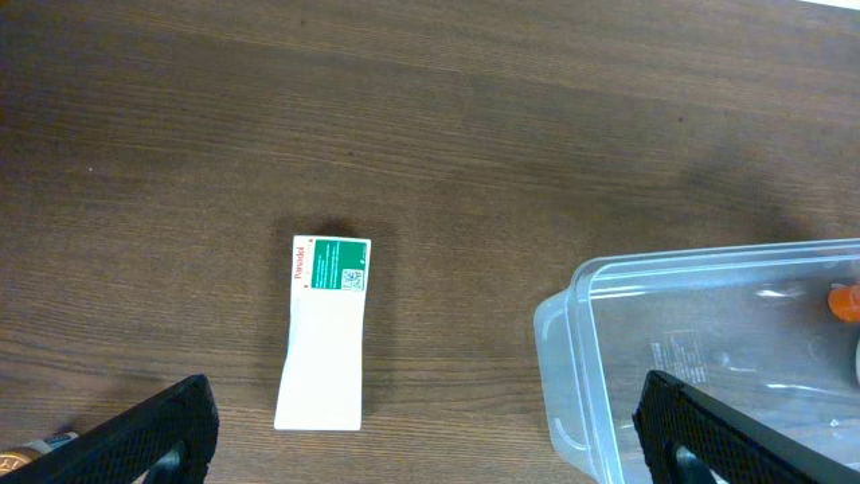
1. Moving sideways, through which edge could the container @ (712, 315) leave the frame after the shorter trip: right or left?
Right.
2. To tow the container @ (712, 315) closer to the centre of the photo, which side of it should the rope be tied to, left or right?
Left.
